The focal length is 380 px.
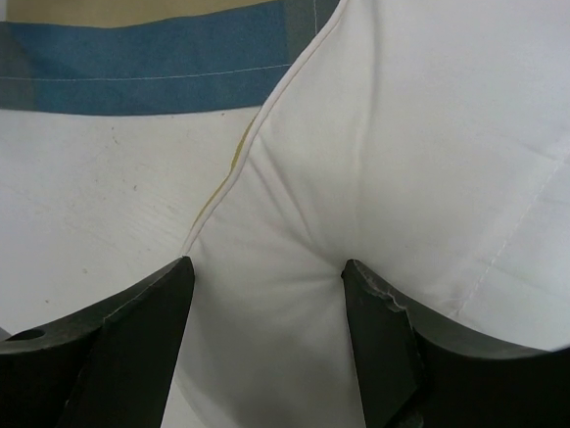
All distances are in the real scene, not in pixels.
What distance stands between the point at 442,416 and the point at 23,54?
0.316m

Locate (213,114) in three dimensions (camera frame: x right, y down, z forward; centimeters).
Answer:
(-4.1, -5.7, 22.3)

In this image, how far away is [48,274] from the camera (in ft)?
0.830

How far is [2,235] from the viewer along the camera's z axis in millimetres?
263

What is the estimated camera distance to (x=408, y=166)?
161mm

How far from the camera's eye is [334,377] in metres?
0.158

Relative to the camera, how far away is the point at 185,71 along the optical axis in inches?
8.97

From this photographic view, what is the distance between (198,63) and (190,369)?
0.551ft

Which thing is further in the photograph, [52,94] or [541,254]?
[52,94]

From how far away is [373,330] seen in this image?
105mm

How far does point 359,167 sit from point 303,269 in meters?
0.048

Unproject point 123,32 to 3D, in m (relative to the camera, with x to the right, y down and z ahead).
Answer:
(-0.100, -0.112, 0.239)

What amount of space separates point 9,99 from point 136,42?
10.5 centimetres

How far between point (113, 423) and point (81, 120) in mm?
218

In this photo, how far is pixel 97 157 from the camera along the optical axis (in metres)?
0.243

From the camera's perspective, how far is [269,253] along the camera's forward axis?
15.7cm

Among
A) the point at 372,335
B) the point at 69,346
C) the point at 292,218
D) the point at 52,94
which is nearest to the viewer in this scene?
the point at 69,346

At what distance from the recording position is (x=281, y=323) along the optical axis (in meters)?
0.159

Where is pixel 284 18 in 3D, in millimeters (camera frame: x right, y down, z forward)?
(0, -107, 212)

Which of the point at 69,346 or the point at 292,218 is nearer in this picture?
the point at 69,346

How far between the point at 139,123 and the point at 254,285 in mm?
138

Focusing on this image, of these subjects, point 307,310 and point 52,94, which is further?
point 52,94

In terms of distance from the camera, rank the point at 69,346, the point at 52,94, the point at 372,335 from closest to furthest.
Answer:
the point at 69,346 → the point at 372,335 → the point at 52,94
